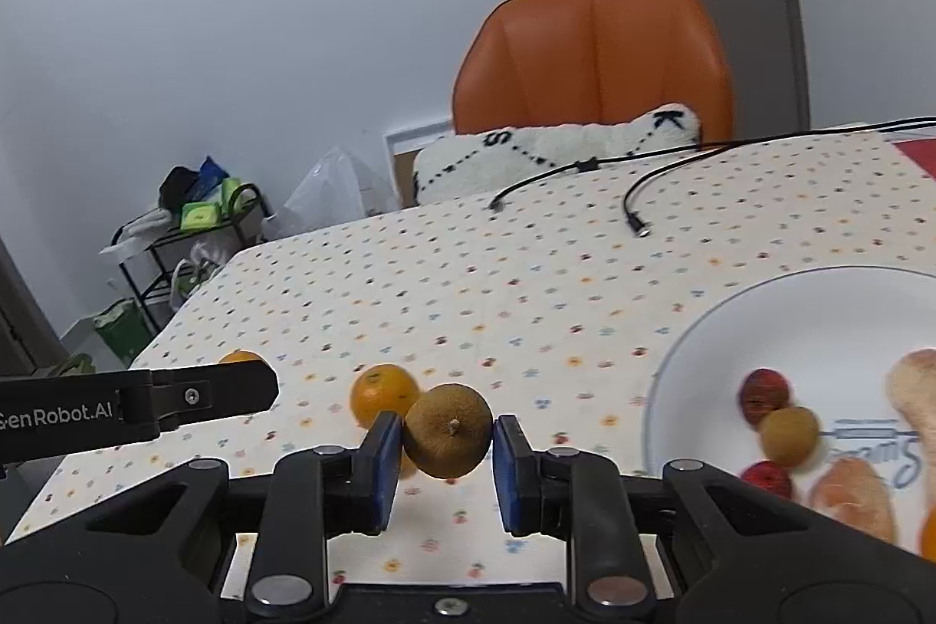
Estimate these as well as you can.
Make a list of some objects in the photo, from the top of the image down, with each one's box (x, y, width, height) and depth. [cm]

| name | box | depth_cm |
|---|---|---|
| white patterned cushion | [414, 104, 285, 101] | 90.3 |
| clear plastic bag | [263, 147, 136, 93] | 166.3 |
| black metal cart | [112, 183, 159, 151] | 215.2 |
| small orange fruit | [349, 364, 72, 65] | 29.7 |

